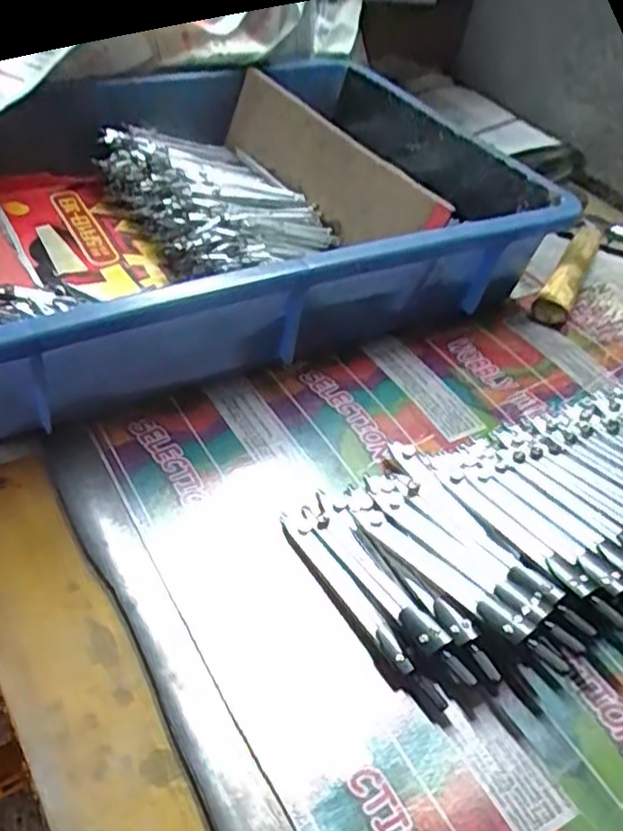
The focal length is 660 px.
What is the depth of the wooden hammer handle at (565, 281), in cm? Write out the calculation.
Edge pixels: (593, 224), (543, 324)
Real size ≈ 8.5 cm
Size in pixels = √((593 − 543)² + (324 − 224)²) = 112 px
Depth = focal length × real size ÷ size in pixels = 660 × 8.5 ÷ 112 = 50.1 cm
